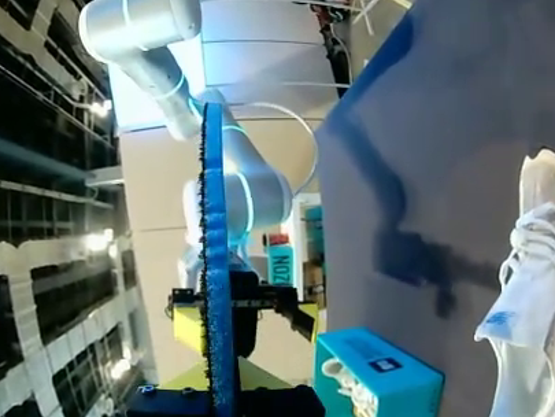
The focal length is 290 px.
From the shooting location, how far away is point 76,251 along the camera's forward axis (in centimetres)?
523.6

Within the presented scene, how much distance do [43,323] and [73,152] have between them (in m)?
3.71

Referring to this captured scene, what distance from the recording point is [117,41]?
1.081ft

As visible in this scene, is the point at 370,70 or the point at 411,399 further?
the point at 370,70

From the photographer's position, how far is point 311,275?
183.4cm

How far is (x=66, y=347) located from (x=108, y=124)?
222.99 inches

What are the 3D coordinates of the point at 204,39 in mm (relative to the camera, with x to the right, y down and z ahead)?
(-539, -1466, 2117)

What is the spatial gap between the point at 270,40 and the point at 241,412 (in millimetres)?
2663

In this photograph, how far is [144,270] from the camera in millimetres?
2165

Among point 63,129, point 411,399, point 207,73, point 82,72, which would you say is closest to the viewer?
point 411,399

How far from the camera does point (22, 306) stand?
3.38m

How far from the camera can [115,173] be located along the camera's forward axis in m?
5.89

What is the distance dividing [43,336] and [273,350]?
4616mm

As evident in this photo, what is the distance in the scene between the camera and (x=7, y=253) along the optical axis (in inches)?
128.44

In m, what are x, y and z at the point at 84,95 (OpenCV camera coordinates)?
(-4.473, -2.965, 5.522)

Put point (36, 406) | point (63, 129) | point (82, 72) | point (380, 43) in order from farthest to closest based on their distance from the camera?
point (82, 72) > point (63, 129) > point (36, 406) > point (380, 43)

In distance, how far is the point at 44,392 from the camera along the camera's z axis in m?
3.23

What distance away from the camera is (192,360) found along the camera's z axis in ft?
7.56

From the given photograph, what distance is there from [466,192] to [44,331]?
6168 millimetres

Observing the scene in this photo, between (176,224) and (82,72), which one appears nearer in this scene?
(176,224)

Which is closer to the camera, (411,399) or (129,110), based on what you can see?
(411,399)

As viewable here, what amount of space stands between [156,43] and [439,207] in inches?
20.32

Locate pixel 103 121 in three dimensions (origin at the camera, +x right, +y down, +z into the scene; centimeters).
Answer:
(-435.7, -243.3, 631.7)
